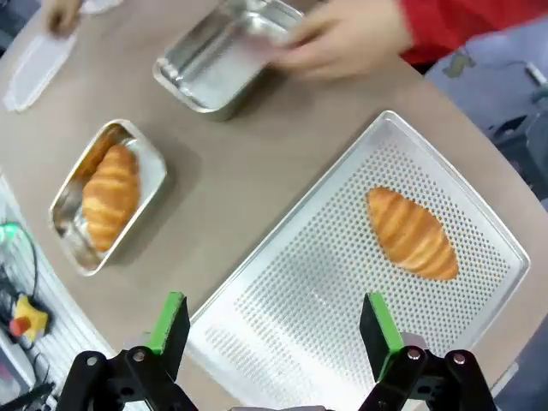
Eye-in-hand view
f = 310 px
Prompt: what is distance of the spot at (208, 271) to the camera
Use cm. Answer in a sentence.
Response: Along the camera's viewing axis, the spot at (208, 271) is 38.6 centimeters out.

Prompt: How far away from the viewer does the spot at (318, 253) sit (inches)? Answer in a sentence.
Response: The spot at (318, 253) appears at a camera distance of 14.6 inches.

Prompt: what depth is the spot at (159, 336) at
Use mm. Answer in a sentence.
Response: The spot at (159, 336) has a depth from the camera of 103 millimeters.

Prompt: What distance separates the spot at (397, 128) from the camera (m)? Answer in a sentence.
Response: The camera is separated from the spot at (397, 128) by 0.372 meters.

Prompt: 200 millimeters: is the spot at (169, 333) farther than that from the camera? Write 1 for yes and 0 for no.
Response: 0

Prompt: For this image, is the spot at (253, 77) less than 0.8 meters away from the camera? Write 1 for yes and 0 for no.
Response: 1

